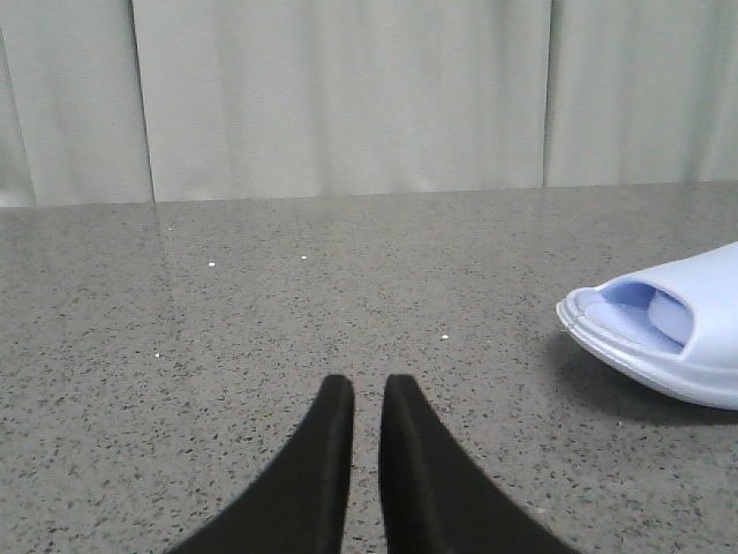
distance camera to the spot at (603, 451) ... 0.245 m.
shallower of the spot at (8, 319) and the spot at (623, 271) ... The spot at (8, 319).
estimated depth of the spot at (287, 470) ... 0.078 m.
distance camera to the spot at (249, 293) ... 0.400 m.
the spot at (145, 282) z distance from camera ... 0.422 m.
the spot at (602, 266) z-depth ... 0.438 m.
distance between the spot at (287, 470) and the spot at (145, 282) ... 0.377 m.
